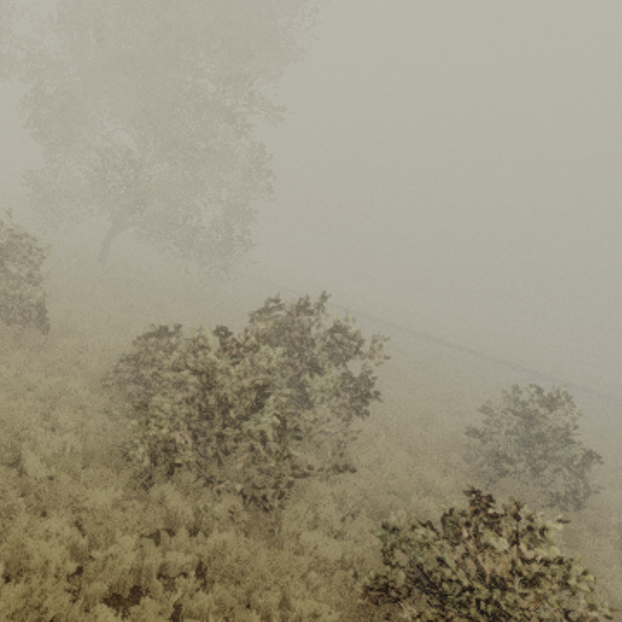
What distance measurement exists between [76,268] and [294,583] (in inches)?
722

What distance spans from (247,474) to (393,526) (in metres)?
3.48

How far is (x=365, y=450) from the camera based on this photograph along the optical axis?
45.1 feet

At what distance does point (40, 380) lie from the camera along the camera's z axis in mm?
11330

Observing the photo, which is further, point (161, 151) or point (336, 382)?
point (161, 151)

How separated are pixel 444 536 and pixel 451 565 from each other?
0.78 m

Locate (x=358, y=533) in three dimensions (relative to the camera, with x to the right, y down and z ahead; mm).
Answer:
(715, 3783, 10271)

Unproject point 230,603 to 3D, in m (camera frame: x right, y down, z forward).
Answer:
(-1.03, 3.47, 6.93)

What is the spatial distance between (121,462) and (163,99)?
19435 millimetres

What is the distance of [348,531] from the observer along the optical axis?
10.1 metres

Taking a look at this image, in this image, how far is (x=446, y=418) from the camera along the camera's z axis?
1979cm

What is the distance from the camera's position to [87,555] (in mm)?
6989

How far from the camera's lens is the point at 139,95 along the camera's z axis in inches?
857

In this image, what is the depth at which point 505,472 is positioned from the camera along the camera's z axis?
1515 centimetres

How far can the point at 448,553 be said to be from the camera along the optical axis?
709 cm

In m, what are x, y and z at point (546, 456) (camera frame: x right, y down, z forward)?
(5.87, 3.63, 15.80)

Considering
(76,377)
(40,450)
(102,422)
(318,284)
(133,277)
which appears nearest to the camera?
(40,450)

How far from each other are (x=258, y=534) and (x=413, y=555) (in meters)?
2.72

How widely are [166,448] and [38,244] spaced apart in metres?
7.54

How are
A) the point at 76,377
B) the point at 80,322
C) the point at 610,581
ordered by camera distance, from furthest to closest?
the point at 80,322 > the point at 76,377 > the point at 610,581

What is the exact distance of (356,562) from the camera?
9.46 m

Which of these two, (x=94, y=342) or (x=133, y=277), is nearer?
(x=94, y=342)

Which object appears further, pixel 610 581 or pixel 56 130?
pixel 56 130
